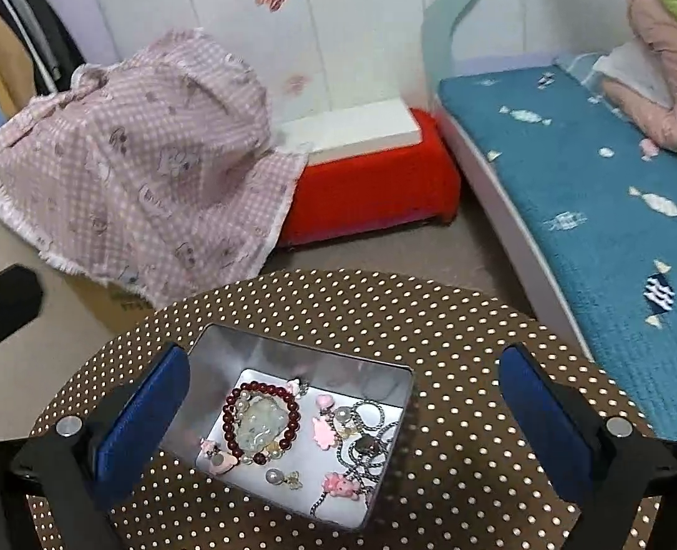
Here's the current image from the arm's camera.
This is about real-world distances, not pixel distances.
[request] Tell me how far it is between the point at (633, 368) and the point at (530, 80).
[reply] 110.5 cm
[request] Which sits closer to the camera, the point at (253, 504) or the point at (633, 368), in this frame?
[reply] the point at (253, 504)
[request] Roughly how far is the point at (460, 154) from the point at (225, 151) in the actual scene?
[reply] 70.6 cm
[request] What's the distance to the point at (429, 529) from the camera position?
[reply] 19.0 cm
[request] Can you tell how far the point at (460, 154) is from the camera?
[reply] 111.8 cm
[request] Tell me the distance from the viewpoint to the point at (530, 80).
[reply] 112.9 cm
